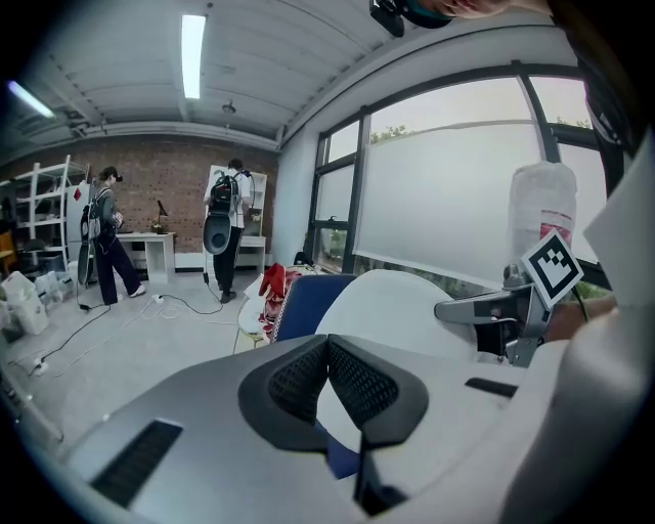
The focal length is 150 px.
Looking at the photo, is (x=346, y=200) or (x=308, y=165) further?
(x=308, y=165)

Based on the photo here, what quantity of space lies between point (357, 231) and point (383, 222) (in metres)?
0.336

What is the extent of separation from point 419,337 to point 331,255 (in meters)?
2.164

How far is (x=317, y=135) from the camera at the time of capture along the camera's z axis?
2260mm

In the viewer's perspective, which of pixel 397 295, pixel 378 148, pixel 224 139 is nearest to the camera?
pixel 397 295

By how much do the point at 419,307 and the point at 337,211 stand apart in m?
2.004

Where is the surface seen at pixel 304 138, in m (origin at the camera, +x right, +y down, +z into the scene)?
(-0.364, -1.966, 2.167)

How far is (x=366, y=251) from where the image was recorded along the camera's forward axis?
67.73 inches

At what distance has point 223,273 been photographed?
1779 mm

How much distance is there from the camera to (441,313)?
0.603ft

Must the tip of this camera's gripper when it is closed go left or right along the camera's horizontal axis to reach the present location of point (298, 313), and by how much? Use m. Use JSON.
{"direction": "left", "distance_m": 0.099}

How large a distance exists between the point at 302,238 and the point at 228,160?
217.5 centimetres

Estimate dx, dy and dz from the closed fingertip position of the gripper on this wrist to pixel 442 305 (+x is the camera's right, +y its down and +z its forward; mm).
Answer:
(156, 14, 74)

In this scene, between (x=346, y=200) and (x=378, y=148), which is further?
(x=346, y=200)

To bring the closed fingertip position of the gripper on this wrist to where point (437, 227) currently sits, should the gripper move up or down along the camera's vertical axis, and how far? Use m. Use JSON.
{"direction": "up", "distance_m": 0.307}

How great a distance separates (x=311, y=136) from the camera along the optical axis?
2.215 meters

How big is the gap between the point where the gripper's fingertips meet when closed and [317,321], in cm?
42.3

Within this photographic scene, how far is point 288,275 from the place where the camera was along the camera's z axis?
824 millimetres

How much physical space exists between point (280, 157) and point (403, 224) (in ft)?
9.984

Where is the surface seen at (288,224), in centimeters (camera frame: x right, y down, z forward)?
(-66.4, -57.7, 259.4)

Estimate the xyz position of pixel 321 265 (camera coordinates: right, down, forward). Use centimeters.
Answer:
(-7.7, 12.0, 247.1)

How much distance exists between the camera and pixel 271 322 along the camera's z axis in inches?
27.42

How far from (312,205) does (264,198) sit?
1.291 metres

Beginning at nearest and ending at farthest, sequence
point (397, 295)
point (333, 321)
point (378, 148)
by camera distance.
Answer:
point (397, 295) → point (333, 321) → point (378, 148)

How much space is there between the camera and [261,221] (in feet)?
9.408

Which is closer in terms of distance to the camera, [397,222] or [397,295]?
[397,295]

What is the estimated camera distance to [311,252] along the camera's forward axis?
8.534ft
